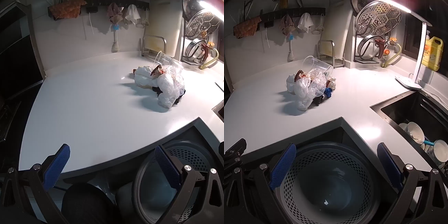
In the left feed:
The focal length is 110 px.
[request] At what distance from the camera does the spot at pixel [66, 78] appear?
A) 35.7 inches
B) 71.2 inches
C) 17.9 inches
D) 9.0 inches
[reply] C
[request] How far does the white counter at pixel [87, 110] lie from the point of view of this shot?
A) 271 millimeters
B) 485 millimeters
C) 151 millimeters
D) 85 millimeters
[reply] A
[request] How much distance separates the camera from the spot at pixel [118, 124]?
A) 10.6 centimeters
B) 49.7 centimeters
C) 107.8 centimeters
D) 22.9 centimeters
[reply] D
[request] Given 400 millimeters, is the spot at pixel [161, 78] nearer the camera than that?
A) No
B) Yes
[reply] B
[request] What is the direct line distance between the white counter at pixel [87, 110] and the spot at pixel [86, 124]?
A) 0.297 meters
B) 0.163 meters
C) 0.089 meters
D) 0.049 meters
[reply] D
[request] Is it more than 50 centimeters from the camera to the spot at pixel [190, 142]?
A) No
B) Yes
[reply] A
